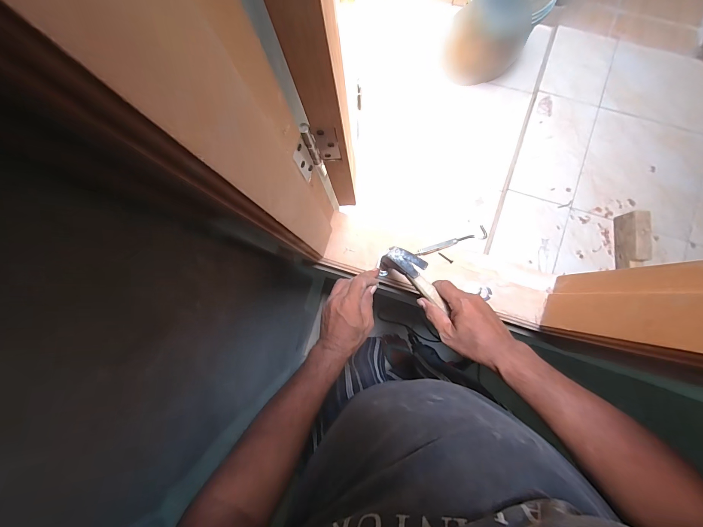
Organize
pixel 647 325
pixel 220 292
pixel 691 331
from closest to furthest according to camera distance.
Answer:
pixel 691 331 → pixel 647 325 → pixel 220 292

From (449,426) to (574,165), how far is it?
1507mm

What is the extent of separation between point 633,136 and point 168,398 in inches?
75.61

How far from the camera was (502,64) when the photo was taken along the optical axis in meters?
1.465

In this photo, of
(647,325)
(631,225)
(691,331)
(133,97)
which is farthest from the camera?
(631,225)

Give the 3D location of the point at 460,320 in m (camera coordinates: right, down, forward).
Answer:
(0.151, 0.079, 0.428)

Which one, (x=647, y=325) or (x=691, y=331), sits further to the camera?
(x=647, y=325)

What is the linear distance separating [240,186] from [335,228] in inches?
14.49

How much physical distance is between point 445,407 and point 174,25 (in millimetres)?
367

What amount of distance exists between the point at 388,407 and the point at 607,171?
5.205ft

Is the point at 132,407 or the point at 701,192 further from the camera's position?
the point at 701,192

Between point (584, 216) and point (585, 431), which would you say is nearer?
point (585, 431)

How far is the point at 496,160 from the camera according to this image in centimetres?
144.0

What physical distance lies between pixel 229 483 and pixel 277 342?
0.510 meters

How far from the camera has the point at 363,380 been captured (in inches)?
28.86

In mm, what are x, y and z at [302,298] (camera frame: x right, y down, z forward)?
(-163, 117, 1009)

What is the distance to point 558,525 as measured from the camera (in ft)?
0.644

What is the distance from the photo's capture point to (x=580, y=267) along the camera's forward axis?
4.264 feet

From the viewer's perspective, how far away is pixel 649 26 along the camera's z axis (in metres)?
1.443

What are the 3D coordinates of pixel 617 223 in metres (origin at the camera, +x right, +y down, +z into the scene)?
(1.132, -0.171, 1.310)

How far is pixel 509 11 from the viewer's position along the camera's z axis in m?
1.293

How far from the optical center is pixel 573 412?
0.351m

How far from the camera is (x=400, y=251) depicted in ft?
1.455
